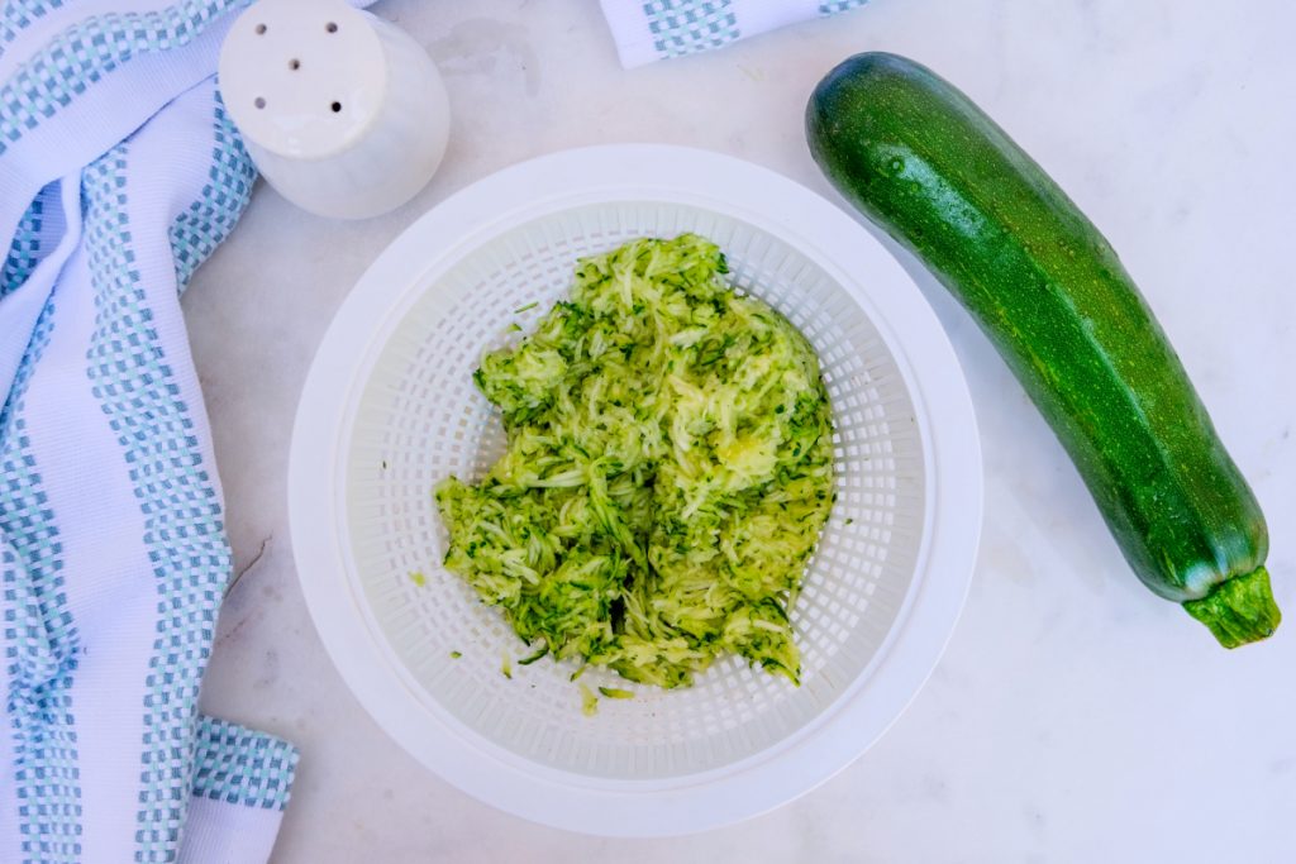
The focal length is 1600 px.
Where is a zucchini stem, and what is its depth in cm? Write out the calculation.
Location: (1239, 609)
Endpoints: (1194, 616), (1277, 604)
Size in pixels = √((1277 - 1194)² + (616 - 604)²) = 84 px
Real size ≈ 2.5 cm
Distance = focal length × real size / size in pixels = 1600 × 2.5 / 84 = 47.6 cm
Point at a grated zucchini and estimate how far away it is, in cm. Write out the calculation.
Location: (649, 472)
Endpoints: (623, 673), (685, 234)
Size in pixels = √((685 - 623)² + (673 - 234)²) = 443 px
Real size ≈ 13.3 cm
Distance = focal length × real size / size in pixels = 1600 × 13.3 / 443 = 48.0 cm
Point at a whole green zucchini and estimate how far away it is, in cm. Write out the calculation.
Location: (1056, 328)
Endpoints: (853, 58), (1273, 629)
Size in pixels = √((1273 - 853)² + (629 - 58)²) = 709 px
Real size ≈ 21.1 cm
Distance = focal length × real size / size in pixels = 1600 × 21.1 / 709 = 47.6 cm
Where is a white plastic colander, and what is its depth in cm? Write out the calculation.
Location: (444, 430)
Endpoints: (294, 430), (968, 564)
Size in pixels = √((968 - 294)² + (564 - 430)²) = 687 px
Real size ≈ 20.1 cm
Distance = focal length × real size / size in pixels = 1600 × 20.1 / 687 = 46.8 cm
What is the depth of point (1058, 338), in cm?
47.3
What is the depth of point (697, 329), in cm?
47.1
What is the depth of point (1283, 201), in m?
0.515
